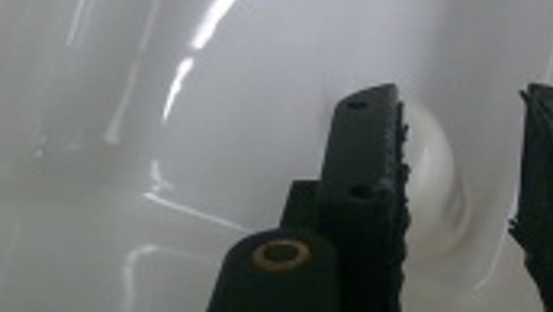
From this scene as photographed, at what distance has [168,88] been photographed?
230mm

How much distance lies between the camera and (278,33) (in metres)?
0.224

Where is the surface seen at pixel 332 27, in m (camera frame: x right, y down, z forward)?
(0.018, -0.041, 0.221)

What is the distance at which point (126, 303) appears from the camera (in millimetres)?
231

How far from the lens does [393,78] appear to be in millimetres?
218

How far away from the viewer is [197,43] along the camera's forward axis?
0.748 feet

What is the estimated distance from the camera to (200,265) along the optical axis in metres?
0.227

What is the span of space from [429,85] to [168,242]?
9.6 cm

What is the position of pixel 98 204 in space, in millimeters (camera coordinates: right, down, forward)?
(-55, 15, 237)

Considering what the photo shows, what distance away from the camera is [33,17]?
0.791 ft

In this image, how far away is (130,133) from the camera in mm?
234

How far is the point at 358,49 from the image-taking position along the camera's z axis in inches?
8.65

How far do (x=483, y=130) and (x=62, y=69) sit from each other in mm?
137

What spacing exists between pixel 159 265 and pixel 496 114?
0.381ft

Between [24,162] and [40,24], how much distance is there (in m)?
0.045

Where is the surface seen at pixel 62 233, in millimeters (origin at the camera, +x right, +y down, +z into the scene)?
(-66, 24, 238)
